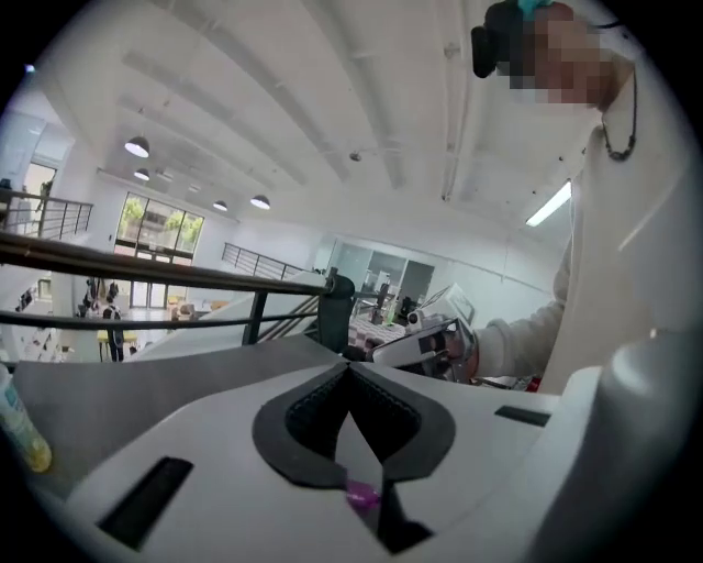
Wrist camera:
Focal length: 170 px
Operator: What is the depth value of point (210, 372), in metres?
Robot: 0.402 m
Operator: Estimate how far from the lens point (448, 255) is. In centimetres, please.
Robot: 315.6 cm
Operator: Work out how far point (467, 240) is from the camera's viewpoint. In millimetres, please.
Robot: 3010 mm
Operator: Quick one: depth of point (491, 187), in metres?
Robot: 2.272 m
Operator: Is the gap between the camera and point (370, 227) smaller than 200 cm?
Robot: no
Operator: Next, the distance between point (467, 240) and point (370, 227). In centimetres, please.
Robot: 224.6 cm
